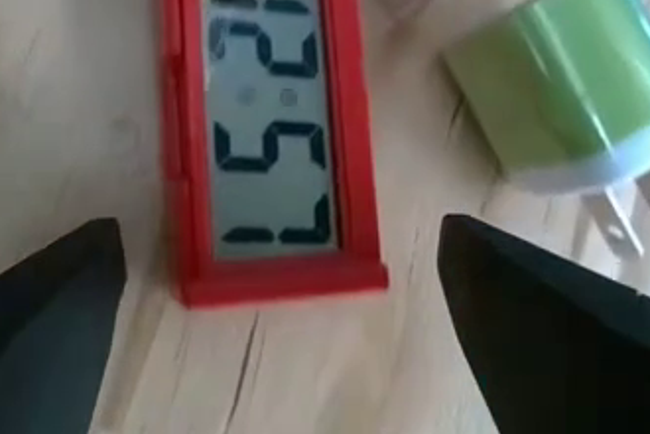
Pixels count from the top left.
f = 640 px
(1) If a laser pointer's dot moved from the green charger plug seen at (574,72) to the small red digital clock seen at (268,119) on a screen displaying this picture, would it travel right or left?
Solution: Left
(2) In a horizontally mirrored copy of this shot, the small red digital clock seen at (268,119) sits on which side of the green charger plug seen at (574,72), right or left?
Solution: Right
